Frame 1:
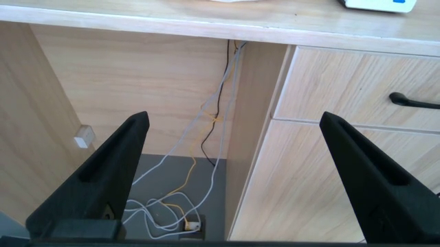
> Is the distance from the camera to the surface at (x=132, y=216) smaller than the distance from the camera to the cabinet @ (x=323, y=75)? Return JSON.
{"result": false}
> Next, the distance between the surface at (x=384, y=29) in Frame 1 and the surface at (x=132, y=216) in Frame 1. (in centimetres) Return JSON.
{"result_cm": 117.1}
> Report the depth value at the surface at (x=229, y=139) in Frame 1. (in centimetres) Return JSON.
{"result_cm": 115.1}
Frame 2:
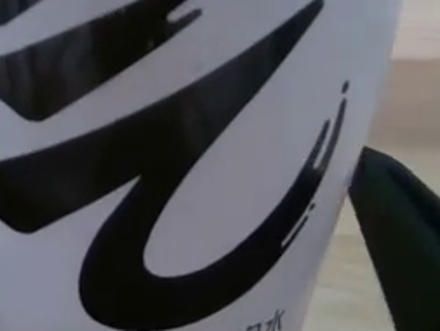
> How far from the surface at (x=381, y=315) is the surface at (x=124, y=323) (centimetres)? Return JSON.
{"result_cm": 18.5}
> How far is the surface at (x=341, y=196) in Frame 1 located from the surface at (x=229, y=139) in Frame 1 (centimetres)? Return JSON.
{"result_cm": 66.9}
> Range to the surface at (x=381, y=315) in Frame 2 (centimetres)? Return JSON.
{"result_cm": 23.7}
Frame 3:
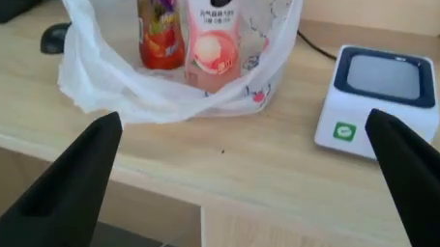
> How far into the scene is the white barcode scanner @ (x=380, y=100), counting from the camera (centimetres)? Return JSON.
{"result_cm": 28.5}
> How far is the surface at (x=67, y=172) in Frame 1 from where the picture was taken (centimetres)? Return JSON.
{"result_cm": 108.0}
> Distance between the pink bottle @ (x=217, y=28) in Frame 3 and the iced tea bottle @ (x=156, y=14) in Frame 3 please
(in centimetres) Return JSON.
{"result_cm": 12.2}
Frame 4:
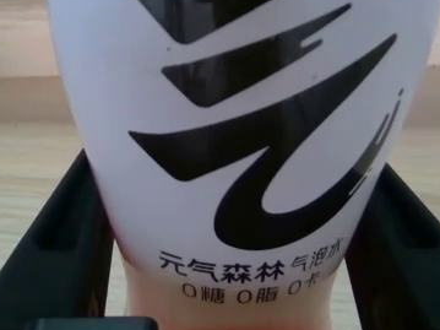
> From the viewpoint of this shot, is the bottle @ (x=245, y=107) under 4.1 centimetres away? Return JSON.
{"result": false}
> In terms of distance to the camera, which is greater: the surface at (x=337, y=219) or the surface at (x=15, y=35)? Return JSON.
{"result": "surface at (x=15, y=35)"}
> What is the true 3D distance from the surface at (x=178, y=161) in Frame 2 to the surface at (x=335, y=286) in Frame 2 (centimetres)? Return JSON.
{"result_cm": 20.0}
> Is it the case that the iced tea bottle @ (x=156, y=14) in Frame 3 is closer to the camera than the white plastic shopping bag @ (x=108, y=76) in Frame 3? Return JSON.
{"result": false}
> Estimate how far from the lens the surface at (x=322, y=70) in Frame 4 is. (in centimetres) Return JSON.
{"result_cm": 6.1}
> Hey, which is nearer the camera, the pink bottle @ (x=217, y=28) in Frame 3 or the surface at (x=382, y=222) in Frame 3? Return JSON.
{"result": "surface at (x=382, y=222) in Frame 3"}
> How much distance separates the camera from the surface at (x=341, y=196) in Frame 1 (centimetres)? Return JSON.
{"result_cm": 53.2}
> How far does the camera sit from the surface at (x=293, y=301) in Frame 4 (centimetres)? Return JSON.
{"result_cm": 9.1}
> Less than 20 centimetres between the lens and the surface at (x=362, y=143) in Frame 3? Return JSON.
{"result": false}
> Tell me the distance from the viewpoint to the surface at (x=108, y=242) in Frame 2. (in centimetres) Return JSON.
{"result_cm": 6.7}
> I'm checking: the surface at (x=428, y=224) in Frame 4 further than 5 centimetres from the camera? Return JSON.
{"result": true}
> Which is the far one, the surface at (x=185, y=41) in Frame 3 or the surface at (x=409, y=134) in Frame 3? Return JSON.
{"result": "surface at (x=185, y=41) in Frame 3"}
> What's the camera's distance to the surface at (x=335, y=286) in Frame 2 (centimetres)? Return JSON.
{"result_cm": 25.0}
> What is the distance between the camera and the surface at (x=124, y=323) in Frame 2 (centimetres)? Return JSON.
{"result_cm": 7.3}
